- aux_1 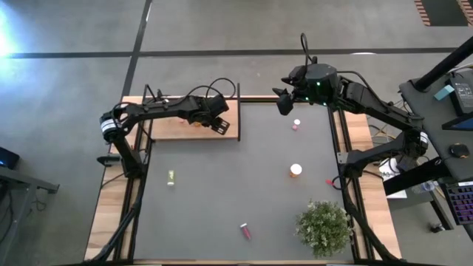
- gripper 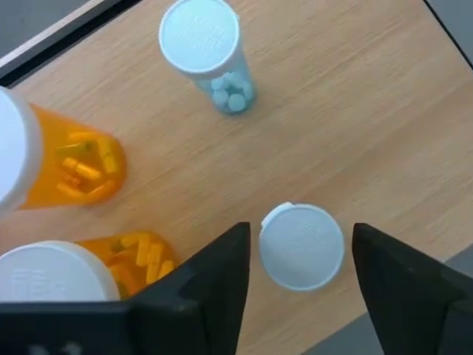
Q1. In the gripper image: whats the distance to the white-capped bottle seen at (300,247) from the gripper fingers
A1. 0.5 inches

